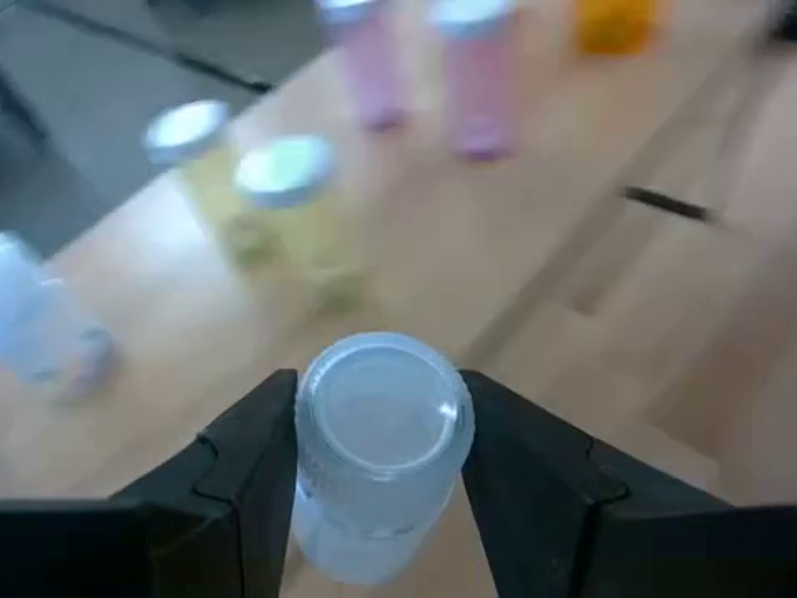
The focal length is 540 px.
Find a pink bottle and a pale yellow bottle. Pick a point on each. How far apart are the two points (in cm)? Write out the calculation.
Pink bottle: at (479, 50), depth ≈ 20.3 cm
Pale yellow bottle: at (188, 143), depth ≈ 18.3 cm
Gap across the image ≈ 11.2 cm
Depth gap = 20.3 - 18.3 = 2.0 cm
Total distance = sqrt(gap across the image^2 + depth gap^2) = sqrt(11.2^2 + 2.0^2) = 11.4 cm
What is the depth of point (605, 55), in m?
0.252
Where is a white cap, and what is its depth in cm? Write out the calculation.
Location: (288, 168)
Edge pixels: (236, 172), (331, 172)
Apparent size = 331 - 236 = 95 px
Actual size ≈ 2.9 cm
Depth = focal length * actual size / apparent size = 540 * 2.9 / 95 = 16.5 cm
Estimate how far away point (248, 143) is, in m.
0.286
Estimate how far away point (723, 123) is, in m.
0.404
